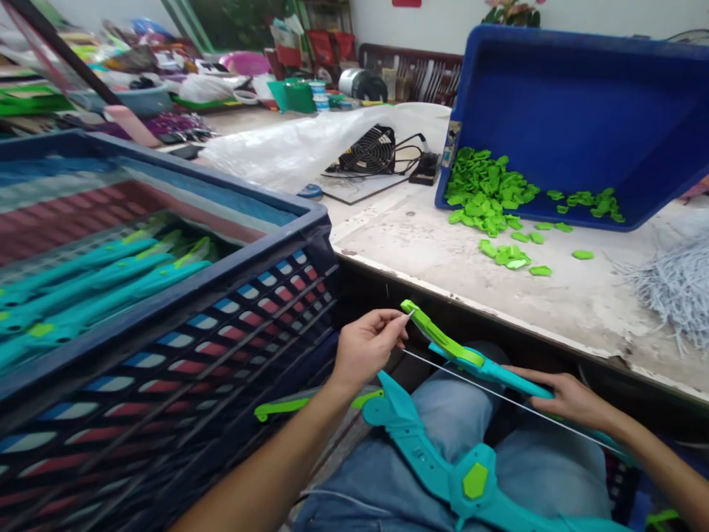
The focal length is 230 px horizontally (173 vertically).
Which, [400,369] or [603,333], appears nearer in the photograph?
[603,333]

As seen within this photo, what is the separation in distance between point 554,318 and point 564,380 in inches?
4.38

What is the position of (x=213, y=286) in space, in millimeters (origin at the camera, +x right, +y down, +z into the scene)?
(-137, 27, 289)

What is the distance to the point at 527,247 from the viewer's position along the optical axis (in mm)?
410

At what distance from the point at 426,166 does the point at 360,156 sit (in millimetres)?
181

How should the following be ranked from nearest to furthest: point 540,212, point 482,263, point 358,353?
1. point 358,353
2. point 482,263
3. point 540,212

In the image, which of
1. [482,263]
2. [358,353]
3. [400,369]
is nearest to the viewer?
[358,353]

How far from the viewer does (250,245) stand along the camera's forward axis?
0.997 ft

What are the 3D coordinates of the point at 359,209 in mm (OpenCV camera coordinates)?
(17, -174, 565)

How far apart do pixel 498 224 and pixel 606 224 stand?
0.27 metres

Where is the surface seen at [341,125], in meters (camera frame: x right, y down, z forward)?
(-0.023, -0.401, 0.534)

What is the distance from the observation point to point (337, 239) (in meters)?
0.49

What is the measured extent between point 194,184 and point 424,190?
1.533 ft

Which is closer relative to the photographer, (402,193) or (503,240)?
(503,240)

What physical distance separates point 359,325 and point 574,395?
0.30 metres

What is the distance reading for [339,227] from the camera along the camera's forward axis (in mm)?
525

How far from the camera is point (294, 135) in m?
0.60

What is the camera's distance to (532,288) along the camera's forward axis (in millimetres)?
344

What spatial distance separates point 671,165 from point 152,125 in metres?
1.41

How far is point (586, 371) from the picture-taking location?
45.1 centimetres

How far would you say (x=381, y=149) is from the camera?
1.993ft

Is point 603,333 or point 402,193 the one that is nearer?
point 603,333

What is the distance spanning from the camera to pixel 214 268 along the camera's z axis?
11.34 inches
